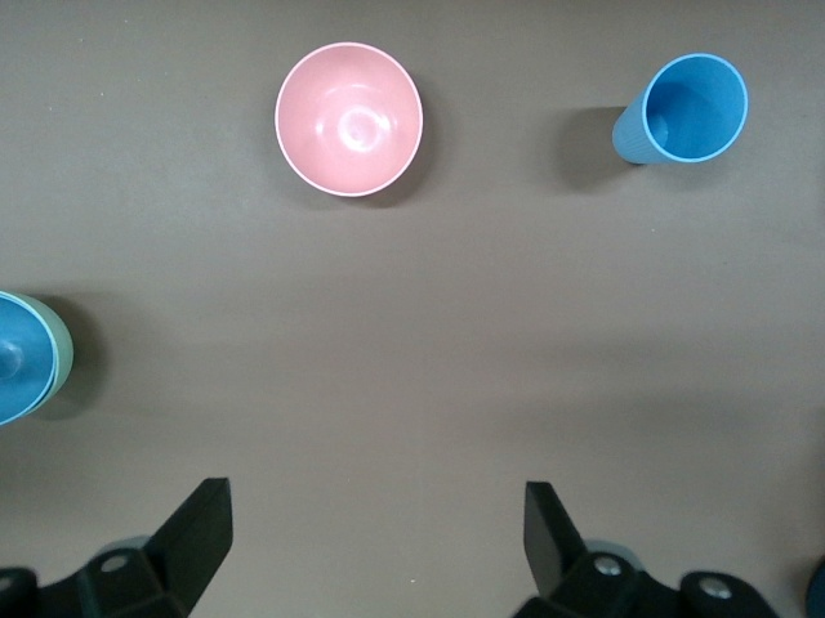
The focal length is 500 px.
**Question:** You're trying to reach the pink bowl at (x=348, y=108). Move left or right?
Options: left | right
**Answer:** left

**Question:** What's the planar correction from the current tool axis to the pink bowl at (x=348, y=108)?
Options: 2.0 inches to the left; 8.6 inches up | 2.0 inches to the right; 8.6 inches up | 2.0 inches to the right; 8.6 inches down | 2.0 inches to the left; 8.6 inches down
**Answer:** 2.0 inches to the left; 8.6 inches up

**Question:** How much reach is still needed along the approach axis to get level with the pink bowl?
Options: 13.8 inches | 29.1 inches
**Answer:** 13.8 inches

